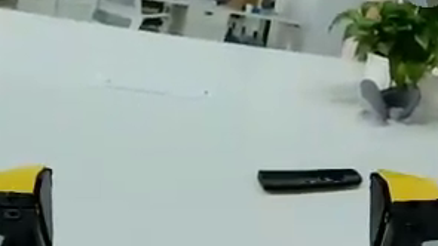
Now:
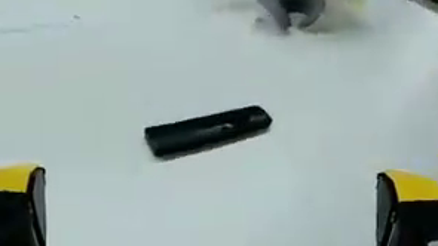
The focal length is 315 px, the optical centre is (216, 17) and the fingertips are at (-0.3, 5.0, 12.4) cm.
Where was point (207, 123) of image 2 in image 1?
[309, 174]
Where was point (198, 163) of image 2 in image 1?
[300, 203]
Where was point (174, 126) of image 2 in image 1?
[282, 173]
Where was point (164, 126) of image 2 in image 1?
[274, 171]
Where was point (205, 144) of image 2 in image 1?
[307, 189]
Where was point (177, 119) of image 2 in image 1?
[284, 169]
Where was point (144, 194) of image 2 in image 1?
[253, 221]
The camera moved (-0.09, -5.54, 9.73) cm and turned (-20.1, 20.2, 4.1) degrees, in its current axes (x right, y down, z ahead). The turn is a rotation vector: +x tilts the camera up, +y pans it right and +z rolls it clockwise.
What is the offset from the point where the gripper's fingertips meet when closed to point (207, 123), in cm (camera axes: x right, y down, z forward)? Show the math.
In image 1: (309, 174)
Lens distortion: too large to triangulate
Estimated depth ≈ 33.0 cm
Right of the camera ≈ -1.1 cm
Down from the camera ≈ 11.6 cm
Offset = (right, down, depth) − fingertips = (-1.1, 11.6, 33.0) − (-0.3, 5.0, 12.4) = (-0.8, 6.6, 20.6) cm
Between the fingers? no
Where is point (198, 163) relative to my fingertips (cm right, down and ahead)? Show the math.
In image 1: (300, 203)
Lens distortion: too large to triangulate
Estimated depth ≈ 29.0 cm
Right of the camera ≈ -1.9 cm
Down from the camera ≈ 14.6 cm
Offset = (right, down, depth) − fingertips = (-1.9, 14.6, 29.0) − (-0.3, 5.0, 12.4) = (-1.6, 9.6, 16.6) cm
Between the fingers? no
